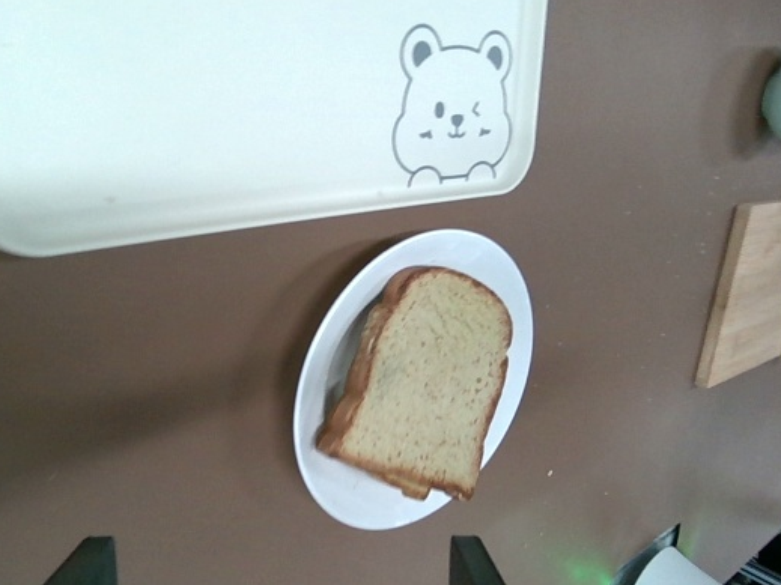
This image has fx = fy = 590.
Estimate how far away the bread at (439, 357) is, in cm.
38.7
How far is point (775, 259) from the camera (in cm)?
76.8
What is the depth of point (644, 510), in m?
0.79
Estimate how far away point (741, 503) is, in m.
1.02
